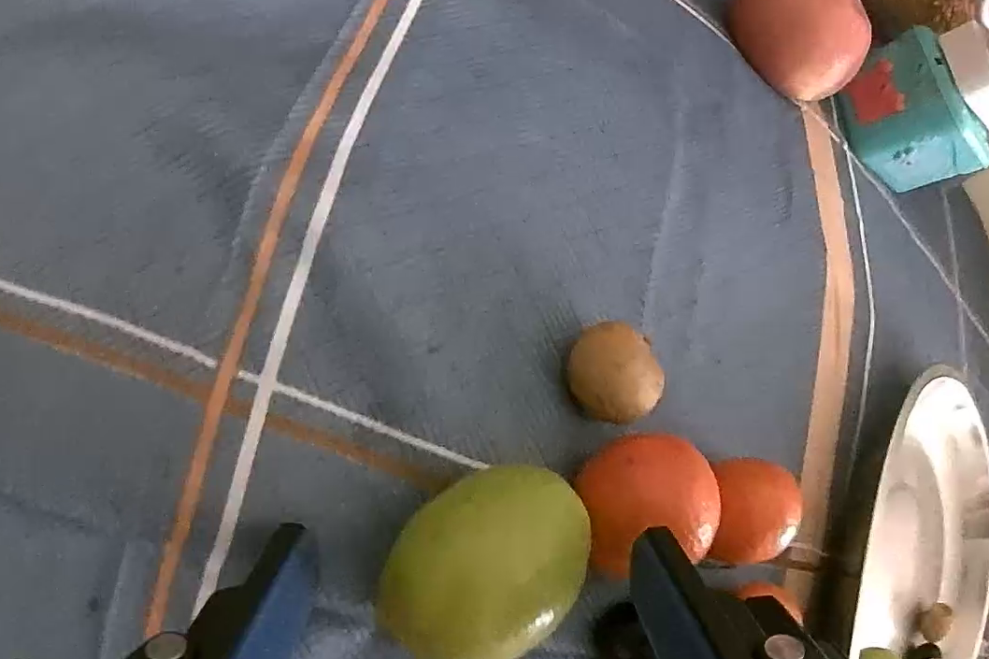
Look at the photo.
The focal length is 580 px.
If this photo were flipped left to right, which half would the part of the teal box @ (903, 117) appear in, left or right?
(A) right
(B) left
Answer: (B) left
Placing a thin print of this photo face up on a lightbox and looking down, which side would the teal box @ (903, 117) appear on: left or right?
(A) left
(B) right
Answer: (B) right
